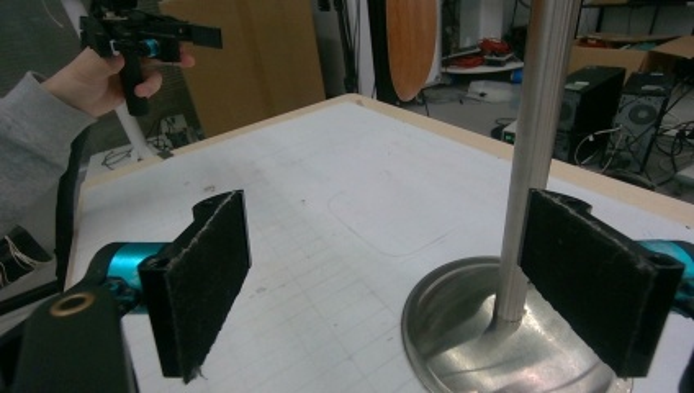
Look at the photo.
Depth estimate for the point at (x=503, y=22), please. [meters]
Somewhere near 3.13 meters.
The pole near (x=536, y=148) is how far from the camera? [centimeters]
The camera is 17 centimeters from the pole near (x=536, y=148).
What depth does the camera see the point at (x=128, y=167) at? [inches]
Roughly 25 inches from the viewpoint.
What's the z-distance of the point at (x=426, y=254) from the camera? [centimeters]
Roughly 33 centimeters from the viewpoint.
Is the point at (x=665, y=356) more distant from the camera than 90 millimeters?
yes
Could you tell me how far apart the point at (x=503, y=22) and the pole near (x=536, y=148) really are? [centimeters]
The distance is about 357 centimeters.
